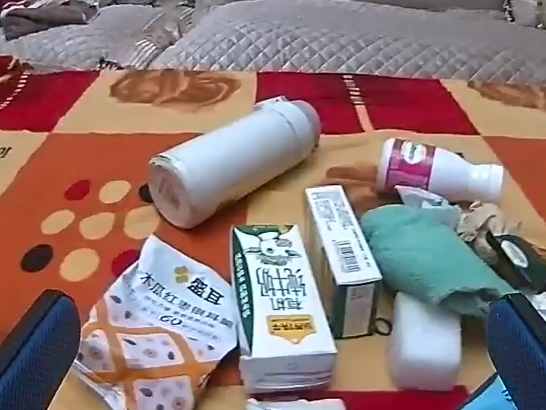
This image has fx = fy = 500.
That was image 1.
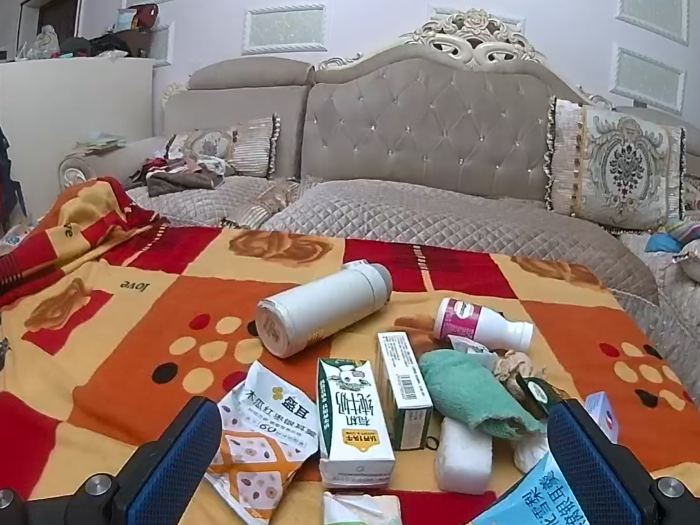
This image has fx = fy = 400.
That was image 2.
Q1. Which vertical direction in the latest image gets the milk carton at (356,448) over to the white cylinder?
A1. up

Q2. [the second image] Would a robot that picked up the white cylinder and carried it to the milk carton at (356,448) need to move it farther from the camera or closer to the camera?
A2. closer

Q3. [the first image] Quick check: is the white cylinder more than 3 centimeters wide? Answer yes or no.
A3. Yes

